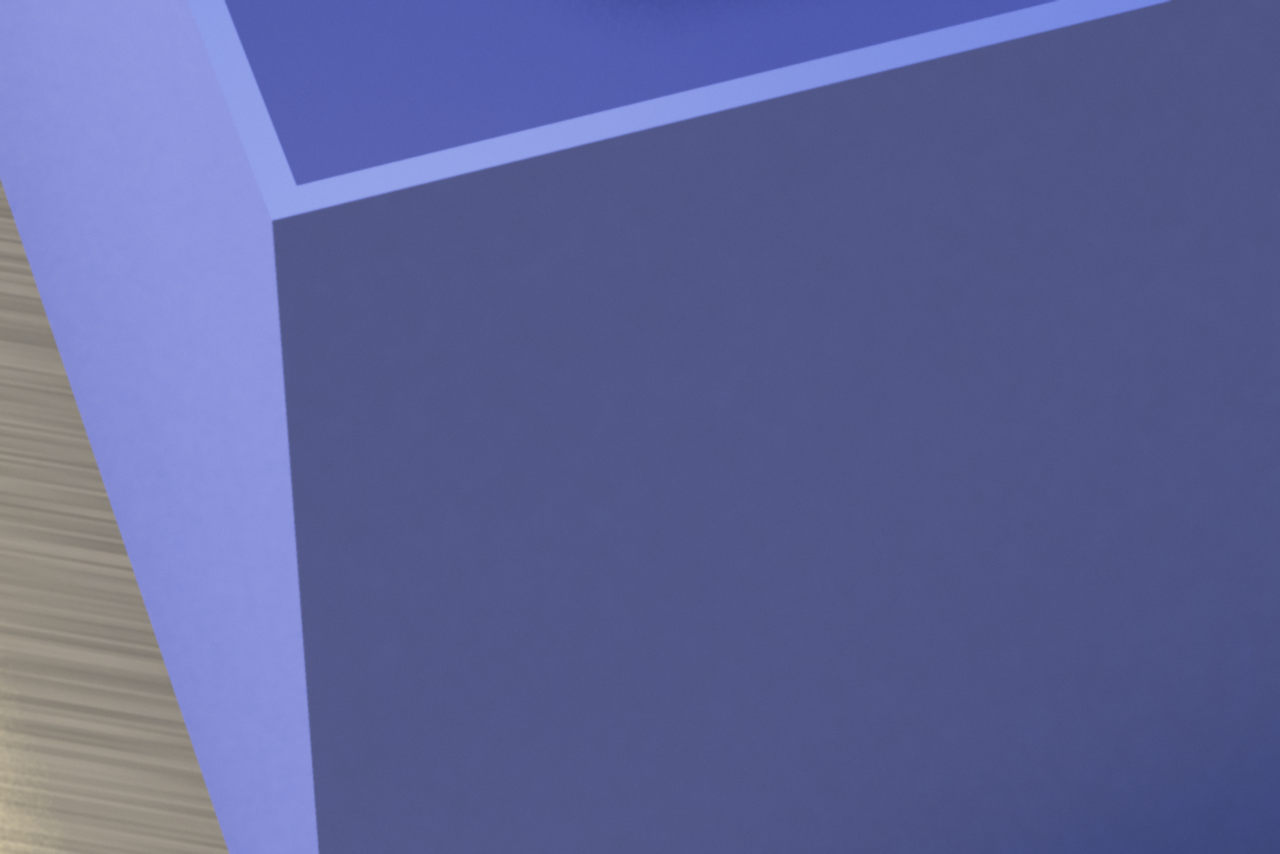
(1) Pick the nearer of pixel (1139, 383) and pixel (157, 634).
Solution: pixel (1139, 383)
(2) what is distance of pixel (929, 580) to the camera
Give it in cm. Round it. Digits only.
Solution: 63
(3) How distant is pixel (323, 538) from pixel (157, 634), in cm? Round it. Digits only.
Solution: 19
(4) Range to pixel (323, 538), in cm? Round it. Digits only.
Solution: 58
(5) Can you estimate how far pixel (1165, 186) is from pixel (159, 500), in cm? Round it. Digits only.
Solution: 19
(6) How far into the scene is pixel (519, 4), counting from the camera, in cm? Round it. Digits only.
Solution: 85
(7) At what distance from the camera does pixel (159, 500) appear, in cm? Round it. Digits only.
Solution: 71
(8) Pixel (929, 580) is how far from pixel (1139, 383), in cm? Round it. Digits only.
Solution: 4
